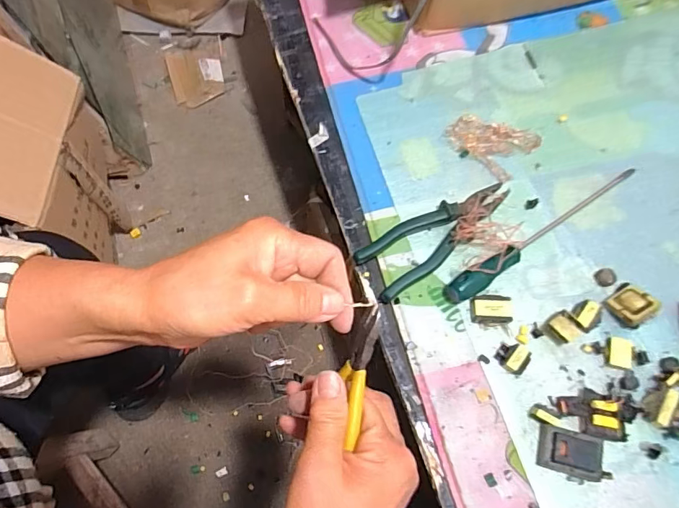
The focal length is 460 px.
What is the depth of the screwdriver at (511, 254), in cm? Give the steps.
Edge pixels: (447, 301), (632, 168)
True size across the view ~ 26.2 cm
Size in the image = sqrt((632 - 447)**2 + (301 - 168)**2) = 228 px
Depth = focal length * true size / size in the image = 460 * 26.2 / 228 = 52.9 cm
